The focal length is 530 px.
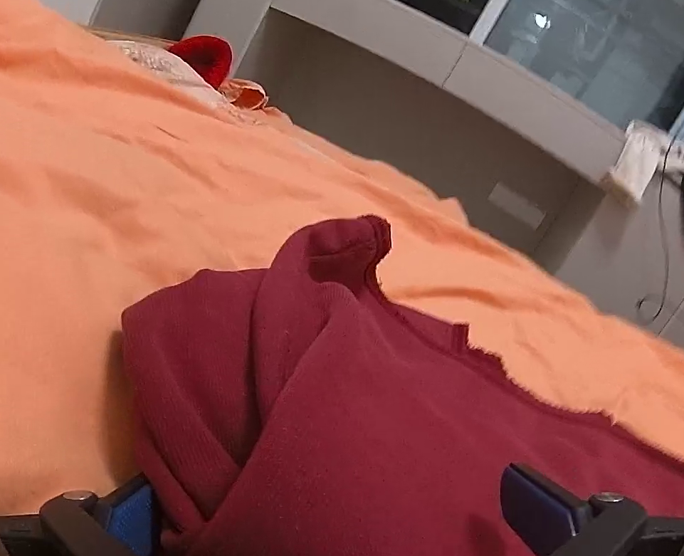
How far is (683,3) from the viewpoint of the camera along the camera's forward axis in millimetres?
2129

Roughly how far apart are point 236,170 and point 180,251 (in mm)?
216

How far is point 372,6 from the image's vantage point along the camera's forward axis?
1719 millimetres

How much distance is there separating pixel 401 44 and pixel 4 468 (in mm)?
1872

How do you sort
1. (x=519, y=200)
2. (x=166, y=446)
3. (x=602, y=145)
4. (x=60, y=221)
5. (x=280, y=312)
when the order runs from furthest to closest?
(x=519, y=200) → (x=602, y=145) → (x=60, y=221) → (x=280, y=312) → (x=166, y=446)

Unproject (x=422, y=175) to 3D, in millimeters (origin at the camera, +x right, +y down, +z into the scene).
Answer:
(357, -463, 2334)

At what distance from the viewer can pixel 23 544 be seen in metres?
0.075

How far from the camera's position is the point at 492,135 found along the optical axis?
2.215 metres

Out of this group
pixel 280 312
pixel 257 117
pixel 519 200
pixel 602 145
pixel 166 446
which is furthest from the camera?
pixel 519 200

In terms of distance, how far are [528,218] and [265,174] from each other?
2.024m

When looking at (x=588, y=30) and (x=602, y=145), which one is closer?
(x=602, y=145)

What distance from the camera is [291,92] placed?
7.733ft

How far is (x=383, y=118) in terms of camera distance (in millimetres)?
2297

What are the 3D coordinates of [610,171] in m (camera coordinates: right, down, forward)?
(0.904, -0.385, 1.618)

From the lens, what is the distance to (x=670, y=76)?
2.259 meters

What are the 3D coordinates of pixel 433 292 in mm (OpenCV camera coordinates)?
(72, 11, 412)

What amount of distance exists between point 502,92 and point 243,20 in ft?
3.220

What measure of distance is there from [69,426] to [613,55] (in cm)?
289.1

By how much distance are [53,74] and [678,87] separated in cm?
286.0

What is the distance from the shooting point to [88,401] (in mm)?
138

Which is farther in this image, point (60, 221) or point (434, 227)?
point (434, 227)

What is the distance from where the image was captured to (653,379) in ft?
1.791

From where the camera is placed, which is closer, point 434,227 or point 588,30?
point 434,227
